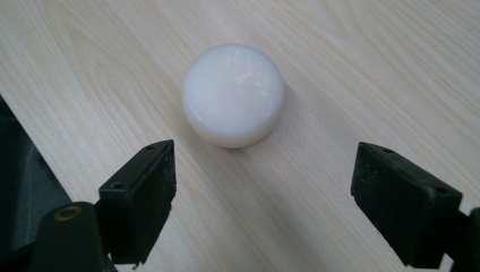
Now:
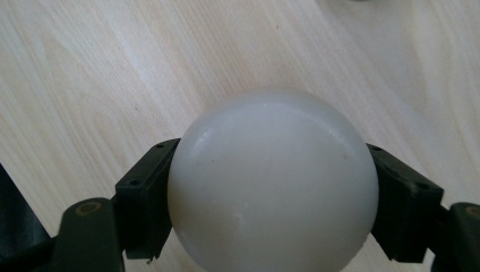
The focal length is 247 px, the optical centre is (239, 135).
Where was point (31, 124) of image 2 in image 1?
[54, 91]
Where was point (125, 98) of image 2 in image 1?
[132, 61]
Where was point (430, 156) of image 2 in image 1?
[363, 65]
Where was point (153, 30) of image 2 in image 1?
[151, 16]
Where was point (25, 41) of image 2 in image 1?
[56, 35]
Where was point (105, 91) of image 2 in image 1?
[117, 58]
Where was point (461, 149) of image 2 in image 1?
[381, 57]
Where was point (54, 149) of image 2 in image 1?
[72, 107]
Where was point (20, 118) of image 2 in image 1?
[45, 88]
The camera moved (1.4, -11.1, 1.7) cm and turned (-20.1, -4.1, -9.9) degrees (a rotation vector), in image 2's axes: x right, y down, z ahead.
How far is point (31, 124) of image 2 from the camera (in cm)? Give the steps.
Same point in image 1: (54, 91)
Lens distortion: small
With the camera's turn undone = (54, 91) rotated by (20.1, 4.1, 9.9) degrees = (73, -39)
Shift in y = -39 - 124 = -163 px
Pixels from centre = -39 - 135 = -174 px
Depth = (focal length * move down - pixels from centre * move ahead) / shift = (247 * (-11.1) - (-174) * 1.7) / (-163) = (-2741.7 - (-295.8)) / (-163) = -2445.9 / (-163) = 15.0 cm
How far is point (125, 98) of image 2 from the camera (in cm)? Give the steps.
Same point in image 1: (132, 61)
Lens distortion: small
With the camera's turn undone = (132, 61) rotated by (20.1, 4.1, 9.9) degrees = (158, -66)
Shift in y = -66 - 98 = -164 px
Pixels from centre = -66 - 135 = -201 px
Depth = (focal length * move down - pixels from centre * move ahead) / shift = (247 * (-11.1) - (-201) * 1.7) / (-164) = (-2741.7 - (-341.7)) / (-164) = -2400 / (-164) = 14.6 cm
